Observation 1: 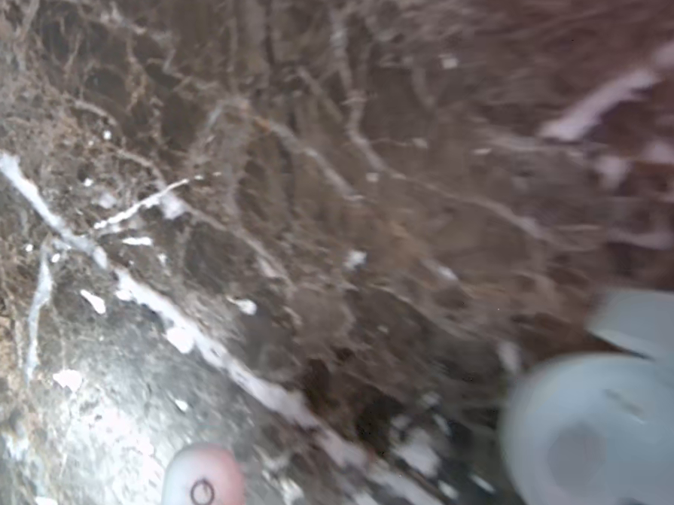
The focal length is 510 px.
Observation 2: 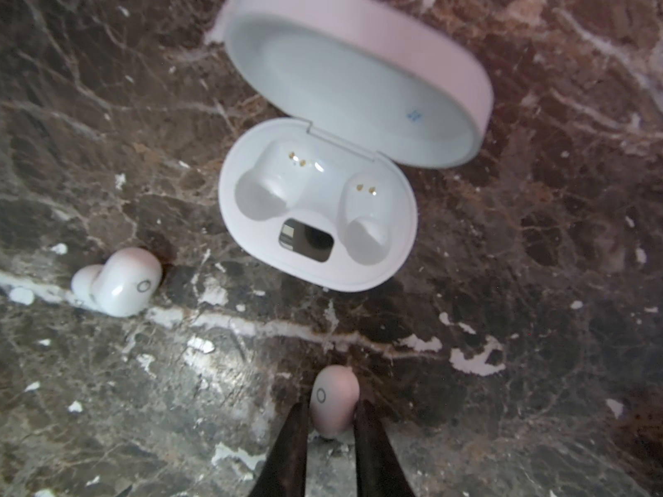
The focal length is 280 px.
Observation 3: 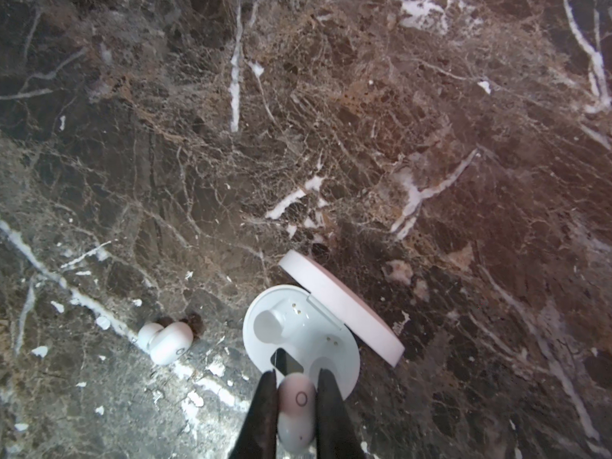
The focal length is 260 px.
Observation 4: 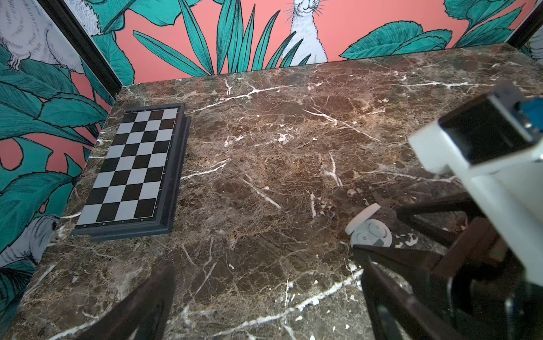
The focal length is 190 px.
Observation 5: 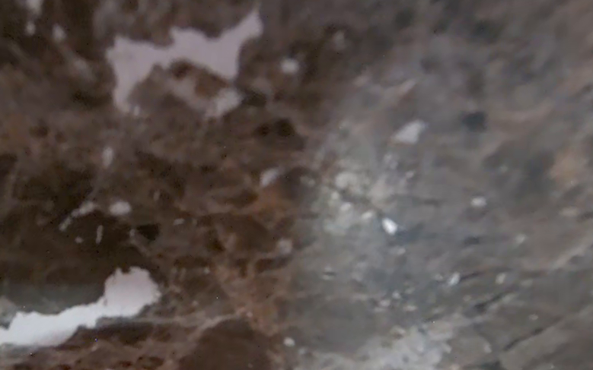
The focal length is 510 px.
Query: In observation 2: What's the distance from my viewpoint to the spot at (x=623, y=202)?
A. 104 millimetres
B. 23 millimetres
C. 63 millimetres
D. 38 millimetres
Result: A
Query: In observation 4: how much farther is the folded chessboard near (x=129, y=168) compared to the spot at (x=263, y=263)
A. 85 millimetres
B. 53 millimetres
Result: B
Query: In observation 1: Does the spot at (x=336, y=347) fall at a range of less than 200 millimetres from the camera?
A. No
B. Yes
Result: B
